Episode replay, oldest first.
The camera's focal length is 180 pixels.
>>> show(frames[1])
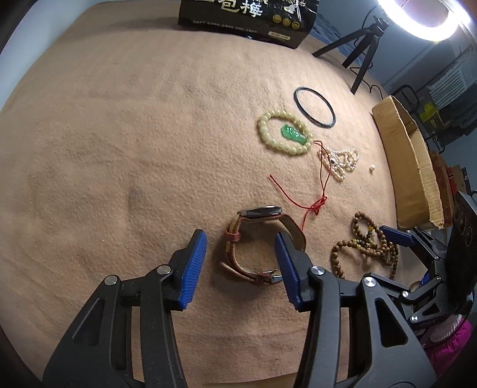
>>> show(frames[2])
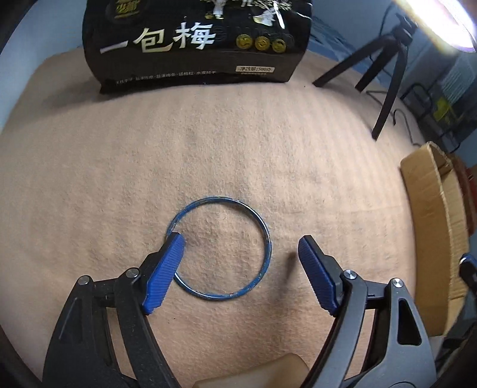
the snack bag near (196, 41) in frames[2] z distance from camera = 12.9 centimeters.
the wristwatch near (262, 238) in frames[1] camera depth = 13.9 centimeters.
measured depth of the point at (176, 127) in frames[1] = 14.7 centimeters.
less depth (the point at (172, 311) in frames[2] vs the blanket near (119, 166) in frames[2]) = The point at (172, 311) in frames[2].
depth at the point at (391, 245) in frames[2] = 14.0 centimeters.
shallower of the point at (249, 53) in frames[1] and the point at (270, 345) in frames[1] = The point at (270, 345) in frames[1].
